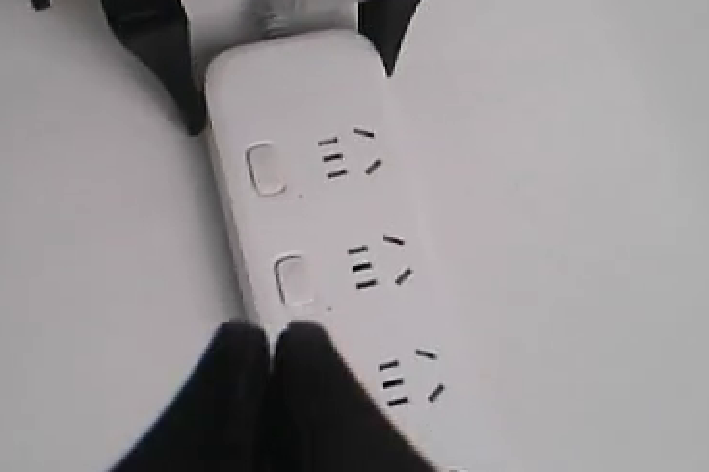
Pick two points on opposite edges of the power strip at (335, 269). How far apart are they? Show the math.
True span: about 7.0 cm
Opposite edges: (243, 293), (429, 245)
Span in the image = sqrt((429 - 243)^2 + (293 - 245)^2) = 192 px
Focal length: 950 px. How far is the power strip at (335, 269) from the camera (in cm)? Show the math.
Distance = focal length * true span / span in the image = 950 * 7.0 / 192 = 34.6 cm
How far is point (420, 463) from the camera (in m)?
0.083
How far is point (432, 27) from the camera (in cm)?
39.7
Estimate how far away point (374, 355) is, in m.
0.330
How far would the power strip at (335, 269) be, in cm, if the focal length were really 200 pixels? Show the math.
Distance = focal length * true span / span in the image = 200 * 7.0 / 192 = 7.3 cm
